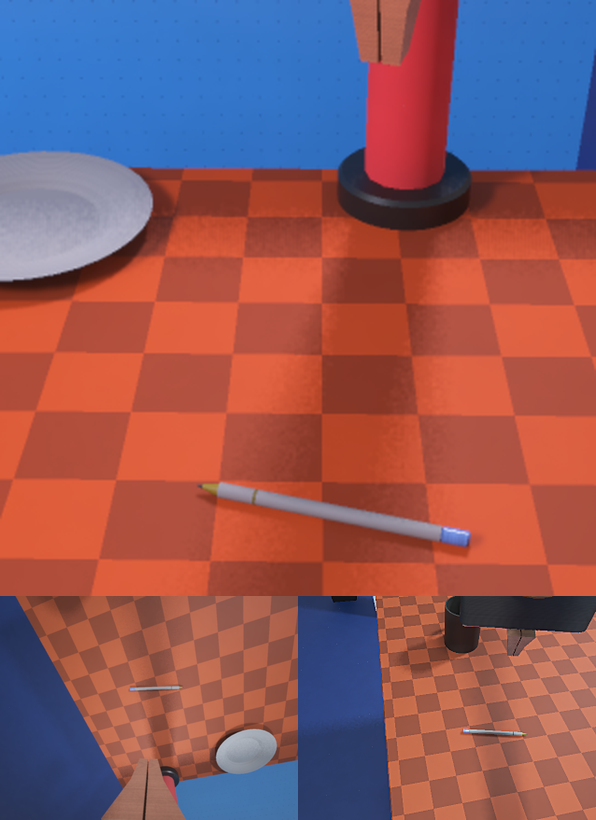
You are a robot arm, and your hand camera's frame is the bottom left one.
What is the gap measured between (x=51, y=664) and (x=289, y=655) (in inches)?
53.95

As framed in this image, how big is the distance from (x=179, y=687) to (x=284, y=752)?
38.2 cm

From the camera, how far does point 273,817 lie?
1.309 ft

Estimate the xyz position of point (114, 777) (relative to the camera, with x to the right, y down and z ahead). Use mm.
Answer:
(-426, 867, 1516)

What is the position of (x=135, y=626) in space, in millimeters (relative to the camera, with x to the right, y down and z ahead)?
(-28, -166, 247)

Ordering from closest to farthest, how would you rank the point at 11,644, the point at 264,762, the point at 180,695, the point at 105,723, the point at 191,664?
the point at 191,664
the point at 180,695
the point at 105,723
the point at 264,762
the point at 11,644

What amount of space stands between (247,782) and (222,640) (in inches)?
22.89

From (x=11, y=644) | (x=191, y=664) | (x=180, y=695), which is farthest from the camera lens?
(x=11, y=644)

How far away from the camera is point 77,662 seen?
276 millimetres

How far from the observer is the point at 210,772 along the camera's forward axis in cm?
39.8

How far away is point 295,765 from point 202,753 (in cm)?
49.4

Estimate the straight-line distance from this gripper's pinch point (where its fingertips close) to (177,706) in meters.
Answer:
0.234

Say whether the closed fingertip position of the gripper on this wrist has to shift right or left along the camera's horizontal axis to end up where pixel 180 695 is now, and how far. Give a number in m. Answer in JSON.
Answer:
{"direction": "right", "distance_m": 0.077}

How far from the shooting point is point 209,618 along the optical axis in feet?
0.787

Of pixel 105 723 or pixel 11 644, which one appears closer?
pixel 105 723

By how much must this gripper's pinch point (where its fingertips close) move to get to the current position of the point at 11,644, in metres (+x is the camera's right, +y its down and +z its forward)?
(-1.089, -0.548, 0.868)

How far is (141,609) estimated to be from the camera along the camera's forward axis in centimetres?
23.7

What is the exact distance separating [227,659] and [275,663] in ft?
0.351

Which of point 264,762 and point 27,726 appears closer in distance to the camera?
point 264,762

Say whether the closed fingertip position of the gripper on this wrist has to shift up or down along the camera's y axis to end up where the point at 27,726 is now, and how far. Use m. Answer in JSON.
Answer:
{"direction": "down", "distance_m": 0.140}

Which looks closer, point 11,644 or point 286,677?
point 286,677

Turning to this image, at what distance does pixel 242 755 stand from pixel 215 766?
3.41 inches

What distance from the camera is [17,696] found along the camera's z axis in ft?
3.707

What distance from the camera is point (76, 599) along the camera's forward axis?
0.233 m

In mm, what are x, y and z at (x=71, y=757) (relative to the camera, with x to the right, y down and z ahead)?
(-897, 579, 1408)

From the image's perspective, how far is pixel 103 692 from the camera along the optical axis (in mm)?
302

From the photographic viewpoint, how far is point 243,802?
0.455 metres
